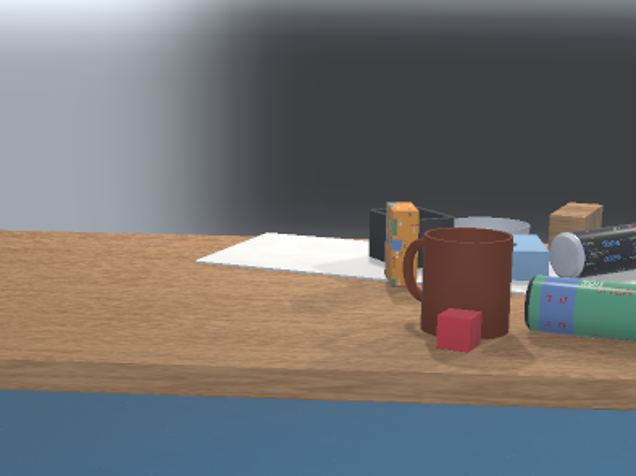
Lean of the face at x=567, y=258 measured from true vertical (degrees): 0 degrees
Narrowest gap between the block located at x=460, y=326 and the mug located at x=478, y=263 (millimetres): 7 mm
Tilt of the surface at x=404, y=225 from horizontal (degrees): 90 degrees
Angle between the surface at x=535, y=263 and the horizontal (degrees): 90 degrees
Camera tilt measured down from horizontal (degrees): 10 degrees
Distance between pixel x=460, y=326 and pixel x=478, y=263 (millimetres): 66 mm
